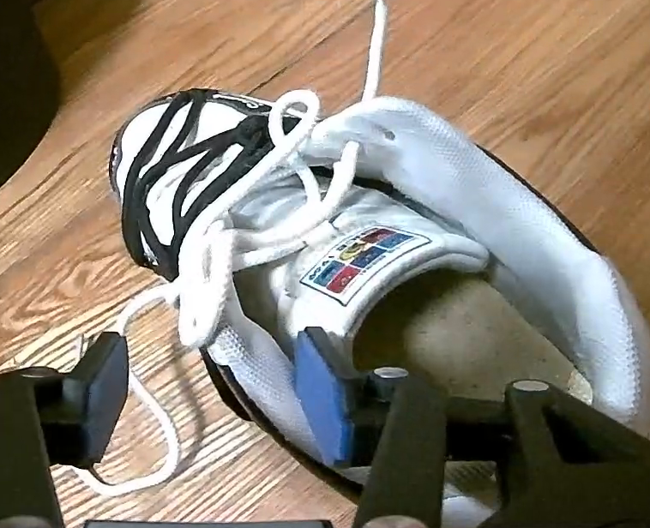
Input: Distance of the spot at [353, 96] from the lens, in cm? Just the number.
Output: 34.3
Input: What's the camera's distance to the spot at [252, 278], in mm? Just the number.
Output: 178
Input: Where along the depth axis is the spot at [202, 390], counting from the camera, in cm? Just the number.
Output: 27.2
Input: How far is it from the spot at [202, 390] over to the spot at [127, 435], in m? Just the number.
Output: 0.040
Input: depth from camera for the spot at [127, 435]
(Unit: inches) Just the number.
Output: 10.6
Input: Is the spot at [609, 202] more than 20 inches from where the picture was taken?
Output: nope
